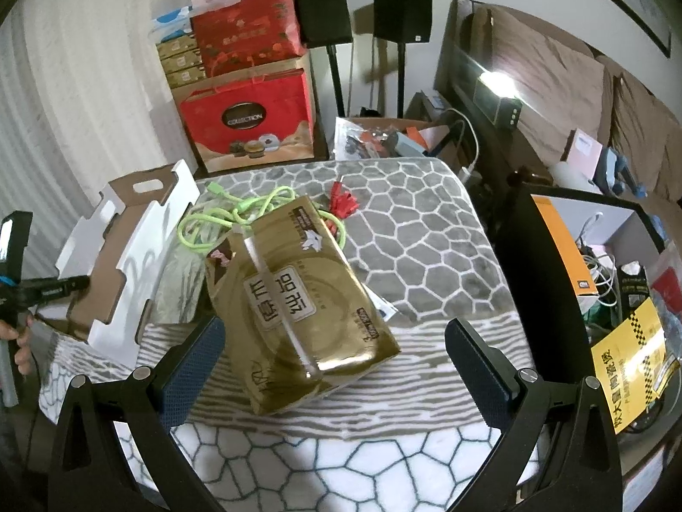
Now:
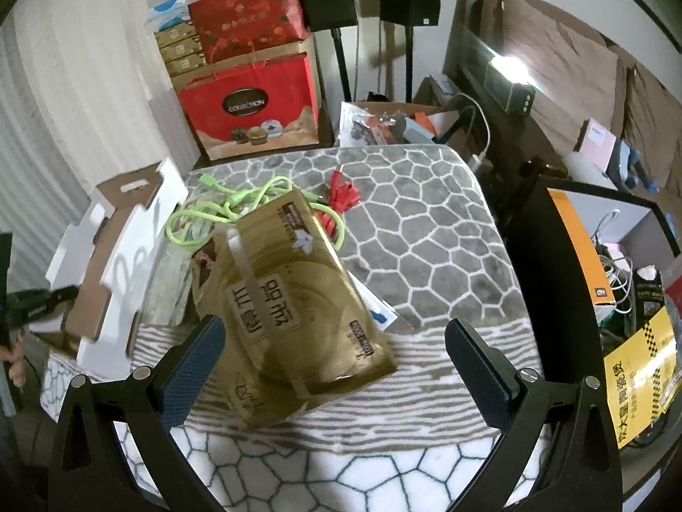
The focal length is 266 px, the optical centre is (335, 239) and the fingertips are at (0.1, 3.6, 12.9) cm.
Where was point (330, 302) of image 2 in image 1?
[339, 292]
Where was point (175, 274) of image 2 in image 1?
[184, 275]
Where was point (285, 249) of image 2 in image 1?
[296, 248]
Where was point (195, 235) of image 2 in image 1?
[204, 239]
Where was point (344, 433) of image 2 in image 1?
[351, 420]
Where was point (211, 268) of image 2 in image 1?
[227, 265]
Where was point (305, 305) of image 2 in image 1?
[316, 295]
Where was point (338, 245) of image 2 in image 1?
[341, 247]
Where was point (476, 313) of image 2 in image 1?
[468, 308]
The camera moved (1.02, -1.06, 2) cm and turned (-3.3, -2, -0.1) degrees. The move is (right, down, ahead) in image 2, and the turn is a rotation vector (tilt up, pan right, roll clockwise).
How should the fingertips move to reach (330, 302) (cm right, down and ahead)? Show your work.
Match in image 1: (339, 292)
Lens distortion: small
Corrected for the turn = (339, 292) rotated by (3.3, 2, 0.1) degrees = (348, 276)
Parallax in y = 276 - 302 = -26 px
Pixels from centre = 276 - 239 = 37 px
Depth = (focal length × move down - pixels from centre × move ahead) / parallax = (266 × (-1.06) - 37 × 2) / (-26) = (-281.96 - 74) / (-26) = -355.96 / (-26) = 13.7 cm
Right of the camera = (x - centre x) × depth / focal length = (330 - 335) × 13.7 / 266 = -0.3 cm
Down from the camera = (y - centre y) × depth / focal length = (302 - 239) × 13.7 / 266 = 3.2 cm
From the fingertips = (right, down, depth) - fingertips = (-0.3, 3.2, 13.7) - (0.1, 3.6, 12.9) = (-0.4, -0.4, 0.8) cm
Would the fingertips close on that exact spot? maybe
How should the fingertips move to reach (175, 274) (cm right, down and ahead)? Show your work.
Match in image 1: (184, 275)
Lens distortion: too large to triangulate
Depth ≈ 21.1 cm
Right of the camera ≈ -14.8 cm
Down from the camera ≈ 3.1 cm
From the fingertips = (right, down, depth) - fingertips = (-14.8, 3.1, 21.1) - (0.1, 3.6, 12.9) = (-14.9, -0.5, 8.2) cm
Would the fingertips close on that exact spot? no
